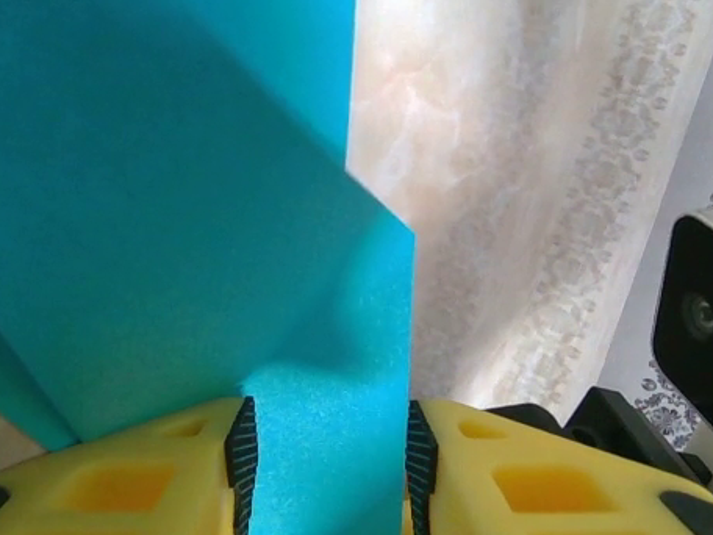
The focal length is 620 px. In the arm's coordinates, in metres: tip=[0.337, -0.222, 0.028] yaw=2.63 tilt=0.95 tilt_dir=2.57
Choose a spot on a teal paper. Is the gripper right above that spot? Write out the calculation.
Teal paper: pixel (94, 17)
Spot straight below the gripper: (300, 409)
Offset right in the image: about -0.019 m
Offset up in the image: about 0.063 m
Image right, in the arm's axes = (cos(yaw), sin(yaw)) = (cos(2.63), sin(2.63)) = (-0.872, 0.490)
Image up, in the arm's axes = (-sin(yaw), cos(yaw)) = (-0.490, -0.872)
Move = offset right * image right + offset up * image up = -0.019 * (-0.872, 0.490) + 0.063 * (-0.490, -0.872) = (-0.014, -0.064) m
Goal = tip + move = (0.337, -0.222) + (-0.014, -0.064) = (0.323, -0.286) m
Distance to move = sqrt((-0.014)^2 + (-0.064)^2) = 0.066 m
Lined up (within 0.02 m)? 0.066 >= 0.02, so no
